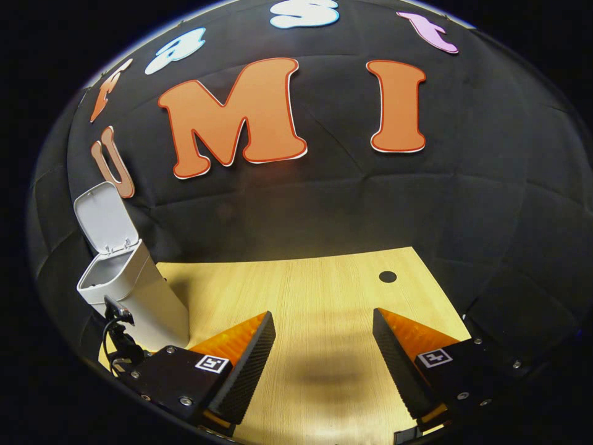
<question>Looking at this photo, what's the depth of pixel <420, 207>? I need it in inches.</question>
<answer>About 20.1 inches.</answer>
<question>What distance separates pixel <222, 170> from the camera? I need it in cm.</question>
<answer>46.3 centimetres.</answer>
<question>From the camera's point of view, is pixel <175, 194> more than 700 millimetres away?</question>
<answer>no</answer>
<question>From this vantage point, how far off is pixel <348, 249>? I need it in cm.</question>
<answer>61.9 centimetres or so.</answer>
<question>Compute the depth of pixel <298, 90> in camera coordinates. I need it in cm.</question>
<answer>Somewhere near 34.6 centimetres.</answer>
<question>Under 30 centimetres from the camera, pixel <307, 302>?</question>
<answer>no</answer>
